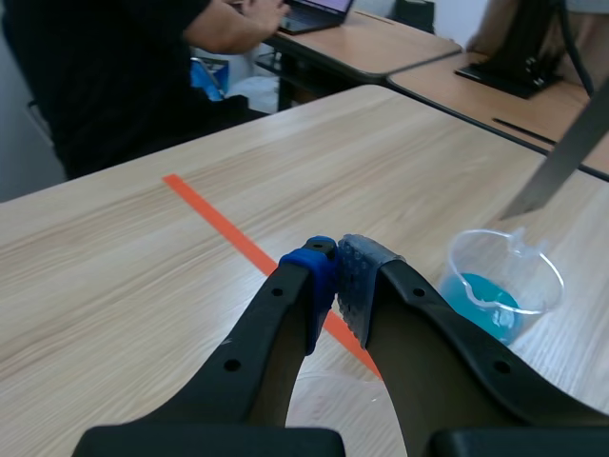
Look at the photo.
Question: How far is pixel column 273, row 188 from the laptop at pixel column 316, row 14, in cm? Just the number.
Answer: 92.4

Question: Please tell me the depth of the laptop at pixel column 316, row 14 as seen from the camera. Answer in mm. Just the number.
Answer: 1168

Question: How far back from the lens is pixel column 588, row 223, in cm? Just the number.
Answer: 51.3

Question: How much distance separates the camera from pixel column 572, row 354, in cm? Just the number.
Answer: 35.3

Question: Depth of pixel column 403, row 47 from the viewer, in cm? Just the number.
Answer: 105.9

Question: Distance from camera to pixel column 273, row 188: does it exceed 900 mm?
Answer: No.

